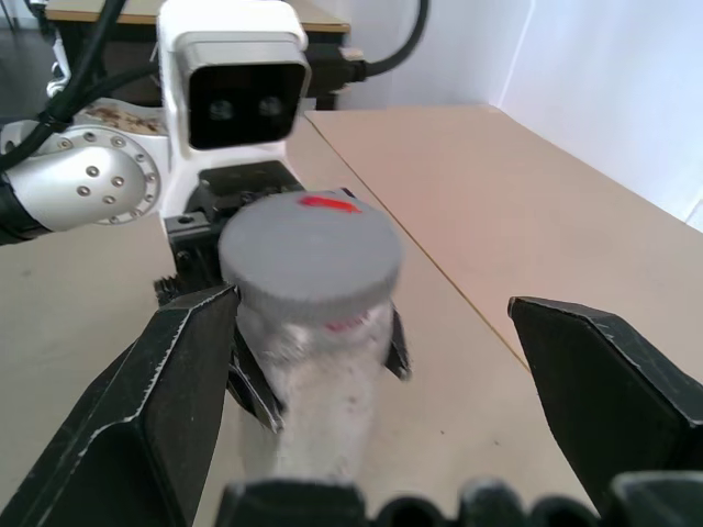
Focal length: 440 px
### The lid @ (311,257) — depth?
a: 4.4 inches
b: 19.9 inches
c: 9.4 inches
a: 4.4 inches

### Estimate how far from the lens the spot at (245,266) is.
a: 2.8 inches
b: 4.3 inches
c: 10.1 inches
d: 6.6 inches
b: 4.3 inches

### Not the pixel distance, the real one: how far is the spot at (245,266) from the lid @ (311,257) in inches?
0.7 inches

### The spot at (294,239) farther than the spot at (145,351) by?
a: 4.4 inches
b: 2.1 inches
b: 2.1 inches

